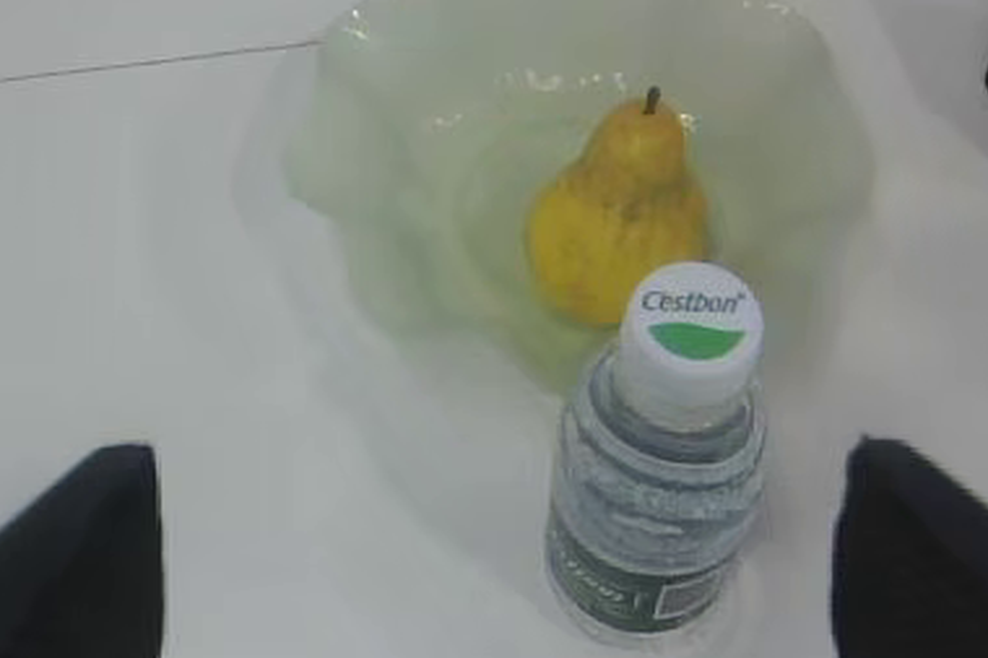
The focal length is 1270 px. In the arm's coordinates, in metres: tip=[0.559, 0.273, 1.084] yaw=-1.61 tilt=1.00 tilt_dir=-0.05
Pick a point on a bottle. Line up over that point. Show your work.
Bottle: pixel (656, 500)
Going straight down, the gripper lands: below the image
Gap right in the image ≈ 0.047 m
Gap up in the image ≈ 0.087 m
Image right, in the arm's axes = (cos(yaw), sin(yaw)) = (cos(-1.61), sin(-1.61)) = (-0.039, -0.999)
Image up, in the arm's axes = (-sin(yaw), cos(yaw)) = (0.999, -0.039)
Move = gap right * image right + gap up * image up = 0.047 * (-0.039, -0.999) + 0.087 * (0.999, -0.039) = (0.085, -0.050) m
New position = tip + move = (0.559, 0.273) + (0.085, -0.050) = (0.644, 0.223) m
Distance to move = sqrt(0.085^2 + (-0.050)^2) = 0.099 m
Already lined up (within 0.02 m)? 0.099 >= 0.02, so no
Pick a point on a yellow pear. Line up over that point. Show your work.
Yellow pear: pixel (620, 214)
Going straight down, the gripper lands: below the image
Gap right in the image ≈ 0.051 m
Gap up in the image ≈ 0.214 m
Image right, in the arm's axes = (cos(yaw), sin(yaw)) = (cos(-1.61), sin(-1.61)) = (-0.039, -0.999)
Image up, in the arm's axes = (-sin(yaw), cos(yaw)) = (0.999, -0.039)
Move = gap right * image right + gap up * image up = 0.051 * (-0.039, -0.999) + 0.214 * (0.999, -0.039) = (0.212, -0.059) m
New position = tip + move = (0.559, 0.273) + (0.212, -0.059) = (0.771, 0.214) m
Distance to move = sqrt(0.212^2 + (-0.059)^2) = 0.220 m
Already lined up (within 0.02 m)? 0.220 >= 0.02, so no
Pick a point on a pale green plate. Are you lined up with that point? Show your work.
Pale green plate: pixel (477, 71)
Going straight down, the gripper lands: below the image
Gap right in the image ≈ 0.000 m
Gap up in the image ≈ 0.324 m
Image right, in the arm's axes = (cos(yaw), sin(yaw)) = (cos(-1.61), sin(-1.61)) = (-0.039, -0.999)
Image up, in the arm's axes = (-sin(yaw), cos(yaw)) = (0.999, -0.039)
Move = gap right * image right + gap up * image up = 0.000 * (-0.039, -0.999) + 0.324 * (0.999, -0.039) = (0.324, -0.013) m
New position = tip + move = (0.559, 0.273) + (0.324, -0.013) = (0.883, 0.260) m
Distance to move = sqrt(0.324^2 + (-0.013)^2) = 0.324 m
Lined up (within 0.02 m)? 0.324 >= 0.02, so no
